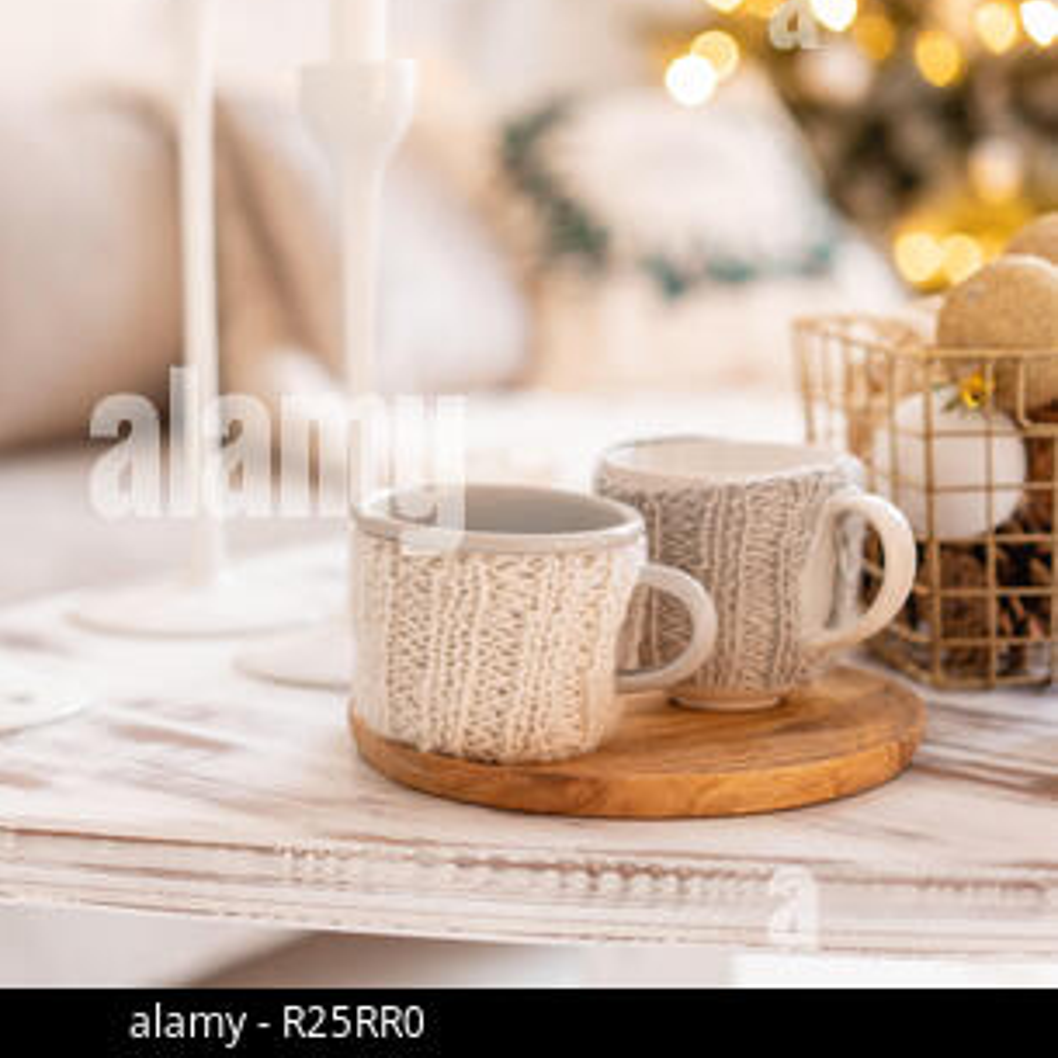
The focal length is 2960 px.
Prompt: in the picture how much farther away the beige throw pillow at (x=1, y=254) is than the white candlestick holder at (x=362, y=164)
[cm] Digits only.
Response: 84

Prompt: From the camera's point of view, which is nearer: pixel (x=438, y=338) or the round wood tray?
Response: round wood tray

Prompt: Distance, the round wood tray at (x=695, y=754) to the white candlestick holder at (x=362, y=164)? [cm] Digits only.
Response: 28

Prompt: how far apart the beige throw pillow at (x=1, y=254) and the white ceramic mug at (x=504, y=619)
[cm] Digits only.
Response: 109

Prompt: Estimate the camera's range to the white ceramic mug at (x=504, y=619). [cm] Digits only.
Response: 92

Prompt: Pixel (x=223, y=809): less than 70cm from camera? Reply YES or NO.
Response: NO.

